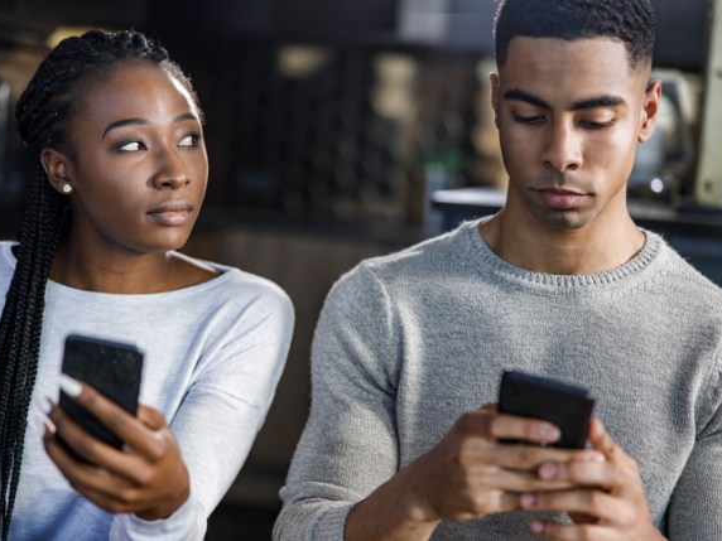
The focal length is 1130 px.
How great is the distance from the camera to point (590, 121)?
4.68ft

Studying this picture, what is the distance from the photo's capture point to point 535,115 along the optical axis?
144 centimetres

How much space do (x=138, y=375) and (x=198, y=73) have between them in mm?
4222

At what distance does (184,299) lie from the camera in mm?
1629

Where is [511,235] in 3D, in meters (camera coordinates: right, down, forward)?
(0.21, -0.05, 1.58)

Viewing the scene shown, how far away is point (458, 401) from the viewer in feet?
4.95

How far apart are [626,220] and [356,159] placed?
3.45 m

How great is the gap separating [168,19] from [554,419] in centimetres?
412

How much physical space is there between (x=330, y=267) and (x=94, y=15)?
1.24 metres

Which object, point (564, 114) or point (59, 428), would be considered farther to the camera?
point (564, 114)

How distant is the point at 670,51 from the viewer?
4265 mm

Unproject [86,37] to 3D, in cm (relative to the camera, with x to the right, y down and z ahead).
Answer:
(-40, -34, 164)

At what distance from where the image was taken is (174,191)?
1525mm

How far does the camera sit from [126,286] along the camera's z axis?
64.9 inches

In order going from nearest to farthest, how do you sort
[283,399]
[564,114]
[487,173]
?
[564,114], [283,399], [487,173]

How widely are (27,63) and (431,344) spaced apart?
8.32ft

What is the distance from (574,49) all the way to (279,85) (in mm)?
3725

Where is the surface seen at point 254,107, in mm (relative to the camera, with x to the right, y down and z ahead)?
(-482, -736, 5105)

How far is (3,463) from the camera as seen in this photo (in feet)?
4.91

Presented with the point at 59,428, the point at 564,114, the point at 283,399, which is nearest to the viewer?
the point at 59,428

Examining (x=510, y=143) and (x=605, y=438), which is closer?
(x=605, y=438)

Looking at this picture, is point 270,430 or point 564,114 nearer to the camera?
point 564,114

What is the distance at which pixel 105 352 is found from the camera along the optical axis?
1.09 m
